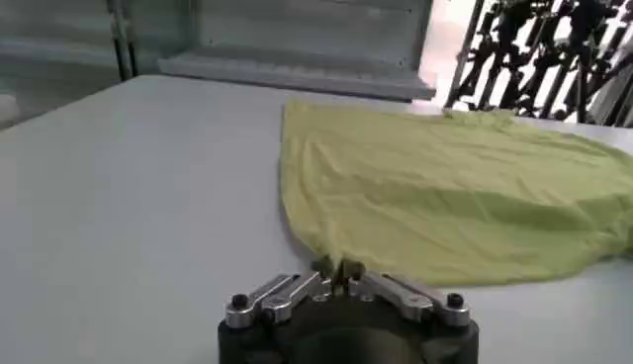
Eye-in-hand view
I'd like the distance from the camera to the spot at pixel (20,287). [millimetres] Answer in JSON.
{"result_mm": 194}
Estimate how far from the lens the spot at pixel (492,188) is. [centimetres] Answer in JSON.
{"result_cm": 36.7}
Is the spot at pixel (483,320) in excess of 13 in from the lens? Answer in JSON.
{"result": false}
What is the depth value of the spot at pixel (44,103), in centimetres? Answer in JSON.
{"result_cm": 144.9}
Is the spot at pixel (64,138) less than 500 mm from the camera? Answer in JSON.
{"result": true}
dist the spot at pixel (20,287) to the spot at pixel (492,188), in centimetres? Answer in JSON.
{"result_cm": 41.7}
